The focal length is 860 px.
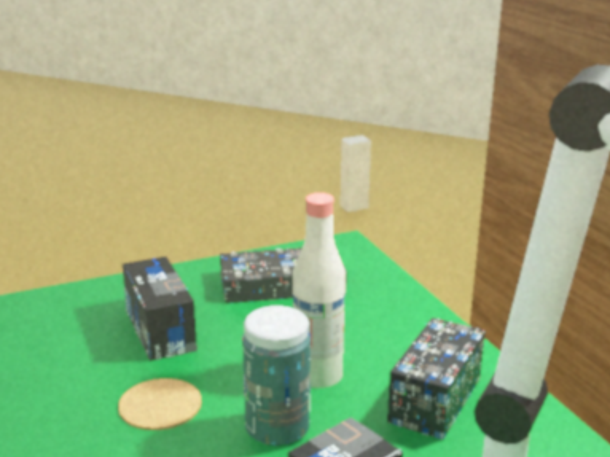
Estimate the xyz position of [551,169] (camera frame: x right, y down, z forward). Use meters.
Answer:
(0.192, -0.046, 0.673)

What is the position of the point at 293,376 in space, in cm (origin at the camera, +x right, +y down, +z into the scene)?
(-1.2, 15.3, 88.8)

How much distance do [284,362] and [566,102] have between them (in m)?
0.395

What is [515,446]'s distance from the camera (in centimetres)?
77.8

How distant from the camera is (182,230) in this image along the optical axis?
2906 mm

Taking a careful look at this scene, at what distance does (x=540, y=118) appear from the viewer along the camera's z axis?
4.420ft

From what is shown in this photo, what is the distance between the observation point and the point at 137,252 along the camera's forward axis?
2749 millimetres

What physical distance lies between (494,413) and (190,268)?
2.138 feet

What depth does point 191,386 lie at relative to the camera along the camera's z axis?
101.9cm

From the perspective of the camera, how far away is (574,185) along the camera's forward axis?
2.168ft

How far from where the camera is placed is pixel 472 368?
990mm

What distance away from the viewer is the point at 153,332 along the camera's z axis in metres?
1.059

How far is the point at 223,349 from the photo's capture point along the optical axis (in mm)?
1100

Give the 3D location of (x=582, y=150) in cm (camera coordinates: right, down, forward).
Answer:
(20.4, -5.7, 63.9)
